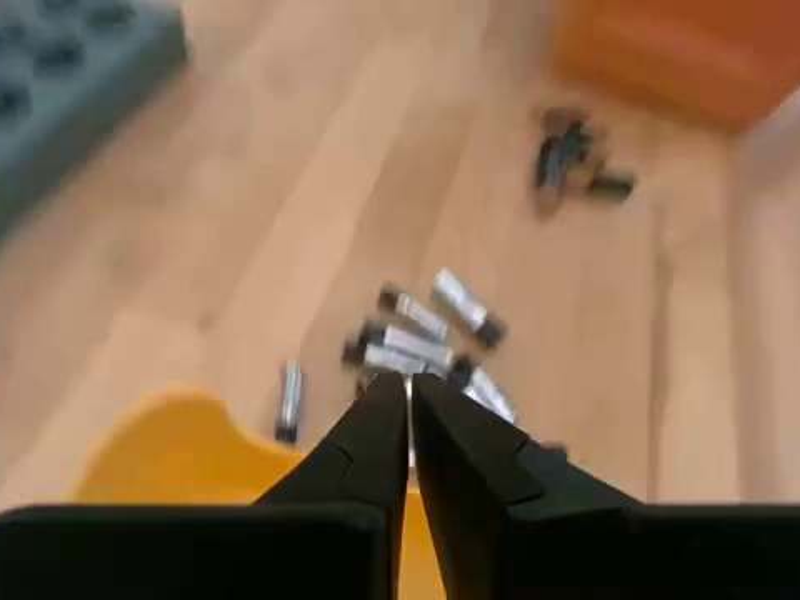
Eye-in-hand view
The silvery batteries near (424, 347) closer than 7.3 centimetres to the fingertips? no
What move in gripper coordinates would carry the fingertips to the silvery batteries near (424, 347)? 2.3 centimetres right, 6.0 centimetres down, 15.9 centimetres forward
